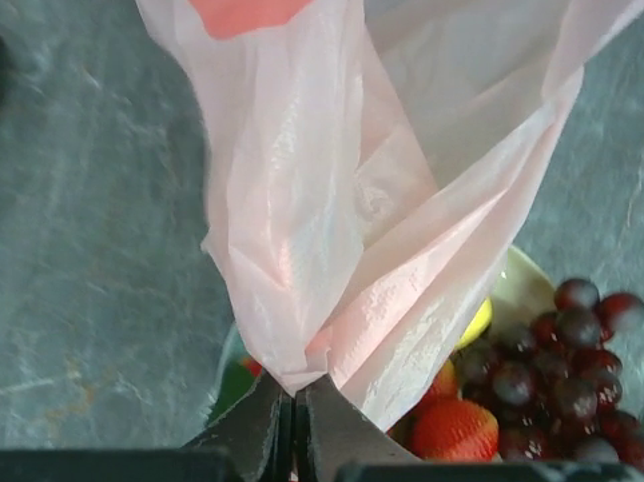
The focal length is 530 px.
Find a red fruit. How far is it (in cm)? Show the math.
Location: (456, 431)
Edges: (413, 431), (497, 431)
Apparent span = 497 − 413 = 84 px
Physical span ≈ 3.7 cm
Depth = focal length × physical span ÷ apparent span = 530 × 3.7 ÷ 84 = 23.3 cm
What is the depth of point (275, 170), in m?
0.146
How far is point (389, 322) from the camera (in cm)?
16.2
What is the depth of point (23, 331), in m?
0.291
